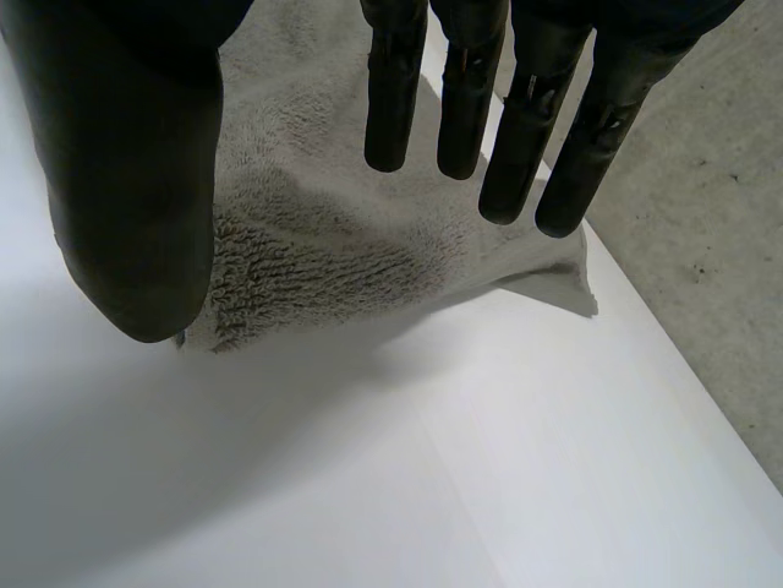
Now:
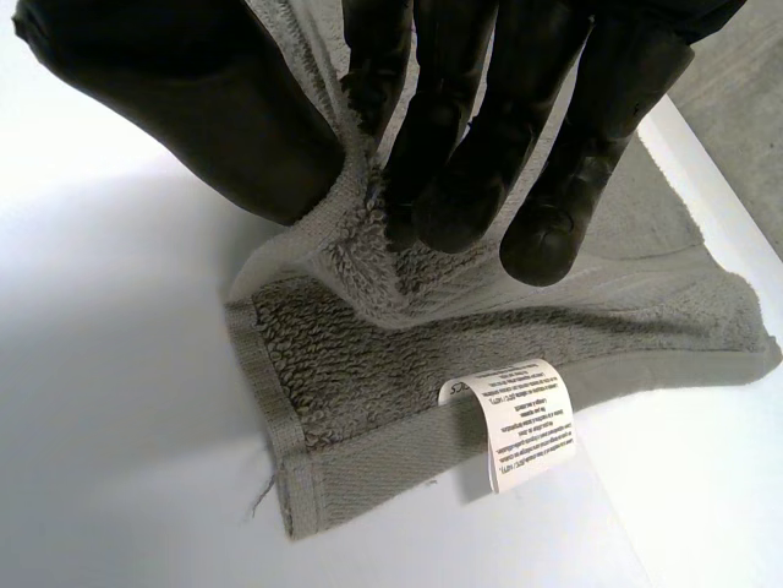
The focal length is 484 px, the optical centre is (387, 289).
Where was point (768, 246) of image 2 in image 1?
[643, 303]
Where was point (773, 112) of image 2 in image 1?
[635, 188]
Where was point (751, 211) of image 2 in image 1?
[627, 272]
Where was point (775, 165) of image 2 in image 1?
[641, 233]
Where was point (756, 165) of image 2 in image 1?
[627, 233]
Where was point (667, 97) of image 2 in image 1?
hidden
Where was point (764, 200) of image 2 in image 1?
[636, 263]
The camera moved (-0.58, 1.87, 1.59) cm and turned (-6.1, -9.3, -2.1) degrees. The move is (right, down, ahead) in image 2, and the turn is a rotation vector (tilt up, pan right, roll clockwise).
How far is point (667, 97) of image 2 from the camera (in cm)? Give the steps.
In image 1: hidden, so can't triangulate
Depth ≈ 62.8 cm
